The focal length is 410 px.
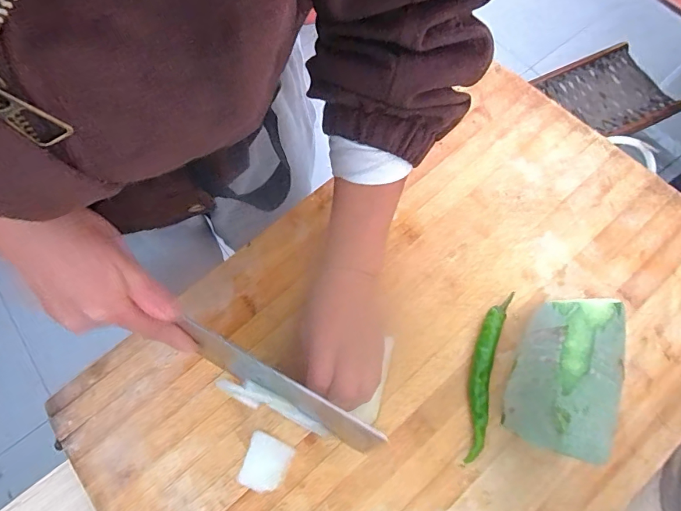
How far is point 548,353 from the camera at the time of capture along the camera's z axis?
0.289 meters

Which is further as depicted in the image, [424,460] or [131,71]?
[424,460]

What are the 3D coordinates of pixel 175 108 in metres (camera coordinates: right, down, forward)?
(-0.068, -0.060, 0.167)

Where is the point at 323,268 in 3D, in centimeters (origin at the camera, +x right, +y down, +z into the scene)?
(-1.3, 1.1, 32.8)

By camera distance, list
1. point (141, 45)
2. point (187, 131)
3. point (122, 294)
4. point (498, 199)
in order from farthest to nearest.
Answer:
point (498, 199) > point (122, 294) > point (187, 131) > point (141, 45)

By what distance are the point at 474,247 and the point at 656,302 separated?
0.158m

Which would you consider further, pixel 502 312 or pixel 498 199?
pixel 498 199

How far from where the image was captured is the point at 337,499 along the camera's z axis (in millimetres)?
316

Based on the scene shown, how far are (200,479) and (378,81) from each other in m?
0.326

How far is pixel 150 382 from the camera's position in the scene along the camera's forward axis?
355 millimetres

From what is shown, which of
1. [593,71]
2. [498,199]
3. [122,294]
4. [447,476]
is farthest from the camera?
[593,71]

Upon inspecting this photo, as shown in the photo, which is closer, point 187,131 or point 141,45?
point 141,45

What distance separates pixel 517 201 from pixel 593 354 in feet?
0.551

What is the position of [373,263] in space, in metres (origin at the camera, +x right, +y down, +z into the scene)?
(0.027, 0.007, 0.340)

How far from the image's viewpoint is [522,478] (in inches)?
12.38

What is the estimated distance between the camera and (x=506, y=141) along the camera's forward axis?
16.28 inches

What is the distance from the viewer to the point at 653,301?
35.3 centimetres

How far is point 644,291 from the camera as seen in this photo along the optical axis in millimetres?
356

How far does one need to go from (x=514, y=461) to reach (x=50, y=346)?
125.7 centimetres

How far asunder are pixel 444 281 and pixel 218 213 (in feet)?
0.824

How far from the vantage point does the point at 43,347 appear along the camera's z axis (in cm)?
113.5

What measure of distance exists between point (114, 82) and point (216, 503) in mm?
309

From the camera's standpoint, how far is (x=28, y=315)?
1.165m
